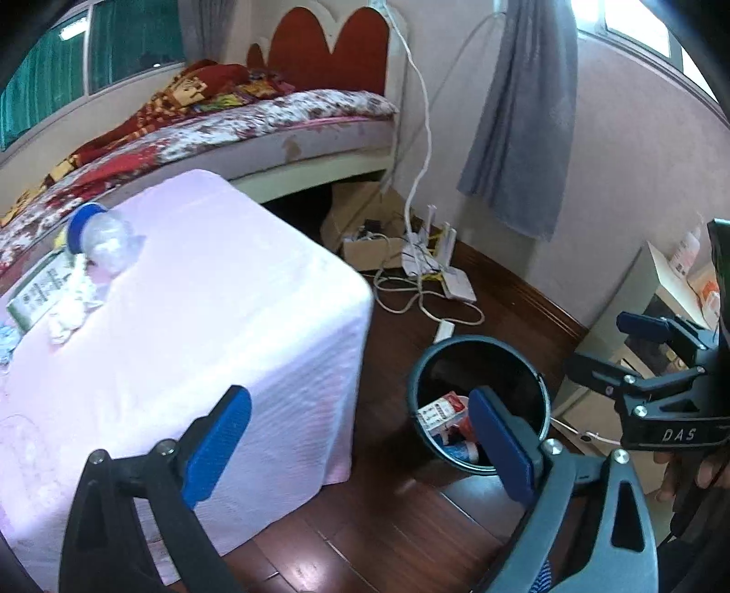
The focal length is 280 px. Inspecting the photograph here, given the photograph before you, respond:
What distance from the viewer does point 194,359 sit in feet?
0.569

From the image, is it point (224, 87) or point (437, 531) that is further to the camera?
point (224, 87)

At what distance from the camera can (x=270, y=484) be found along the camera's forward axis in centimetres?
28.0

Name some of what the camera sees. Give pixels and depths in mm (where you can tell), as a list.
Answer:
- bed [255,118]: 565 mm
- blue cap [77,228]
- white-clothed table [205,319]: 198 mm
- cabinet [629,291]
- cardboard box [369,242]: 867 mm
- grey cloth [515,137]: 493 mm

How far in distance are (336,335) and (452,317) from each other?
664 millimetres

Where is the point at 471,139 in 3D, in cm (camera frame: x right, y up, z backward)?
(37.2, 55.9, -72.9)

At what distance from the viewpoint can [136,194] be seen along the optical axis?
41.4cm

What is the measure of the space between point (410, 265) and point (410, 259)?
0.094ft

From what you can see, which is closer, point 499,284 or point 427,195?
point 499,284

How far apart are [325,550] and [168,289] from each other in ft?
1.700

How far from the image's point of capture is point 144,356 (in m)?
0.171

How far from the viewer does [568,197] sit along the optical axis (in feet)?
1.921

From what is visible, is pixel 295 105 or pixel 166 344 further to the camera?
pixel 295 105

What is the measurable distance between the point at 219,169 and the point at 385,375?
2.161 ft

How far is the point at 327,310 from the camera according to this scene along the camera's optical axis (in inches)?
8.35

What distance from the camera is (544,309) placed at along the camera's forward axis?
80.5cm

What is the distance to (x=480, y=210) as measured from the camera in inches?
33.52

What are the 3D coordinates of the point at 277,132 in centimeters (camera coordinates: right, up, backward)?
(-21.1, 47.5, -61.2)
